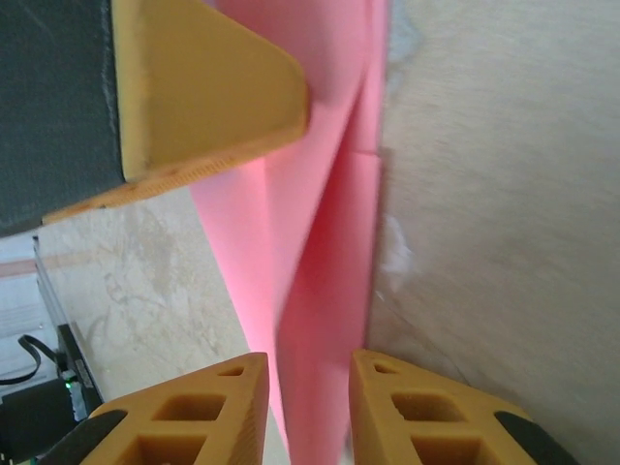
Please report the distance between the lens and the spot at x=311, y=448. Give it in meters. ~0.113 m.
Along the viewing direction, how far away is the spot at x=261, y=31 (meters)? ~0.108 m.
Please compare the spot at x=95, y=303 and the spot at x=267, y=94 and say which is nearer to the camera. The spot at x=267, y=94.
Would you say the spot at x=230, y=258 is behind the spot at x=494, y=161, depth-wise, from the camera's view? Yes.
Estimate depth: the spot at x=215, y=151. Give it in meters. ~0.073 m.
Please determine how far apart the spot at x=311, y=448 and the spot at x=215, y=151 are. Give it in meters. ~0.091 m.
